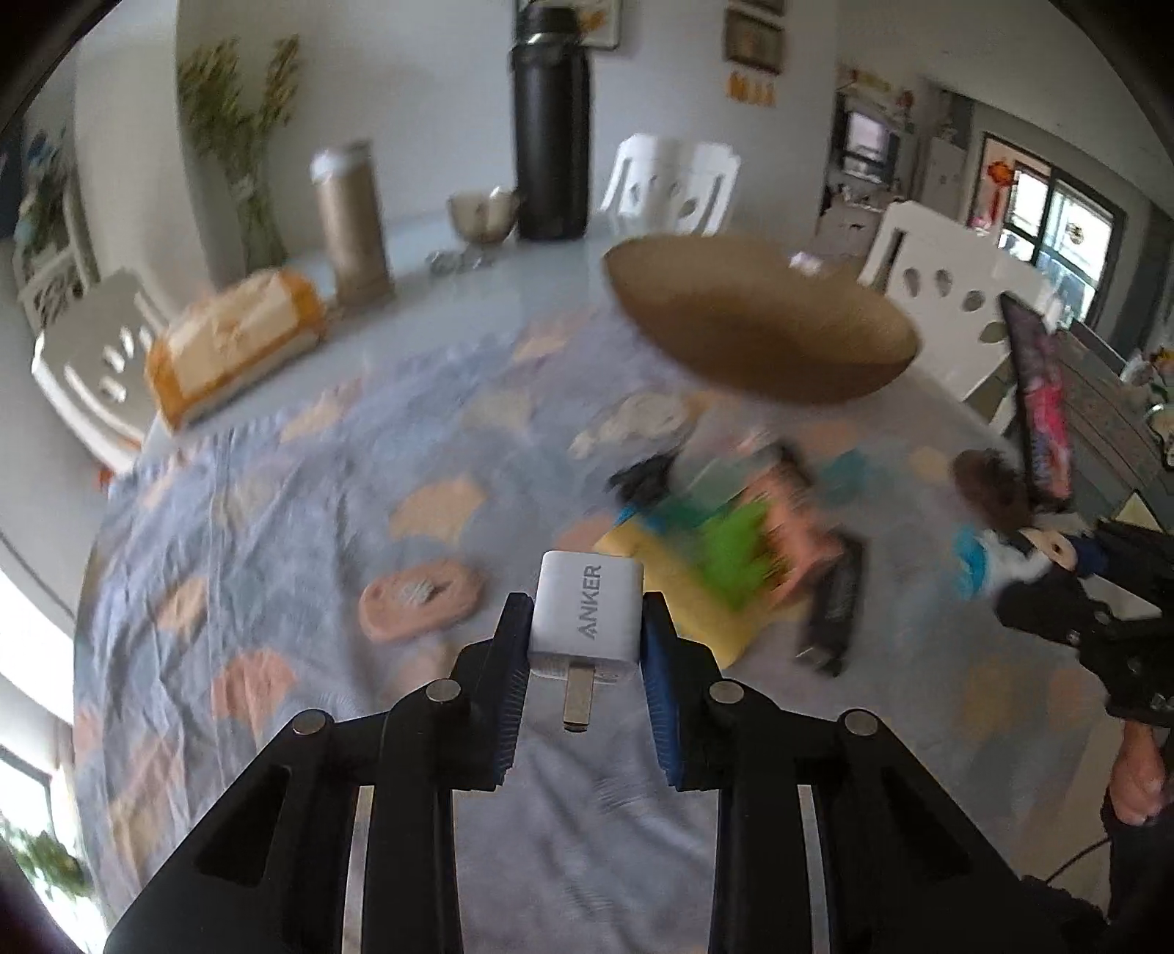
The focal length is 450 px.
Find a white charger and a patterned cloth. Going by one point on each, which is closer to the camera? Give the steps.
White charger: at (588, 601), depth ≈ 10.8 cm
Patterned cloth: at (238, 551), depth ≈ 20.6 cm
Compare the depths: 10.8 < 20.6
Answer: white charger
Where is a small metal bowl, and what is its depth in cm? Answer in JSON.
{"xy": [483, 216], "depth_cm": 53.4}
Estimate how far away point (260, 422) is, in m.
0.29
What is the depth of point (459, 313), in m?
0.41
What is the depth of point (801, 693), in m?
0.16
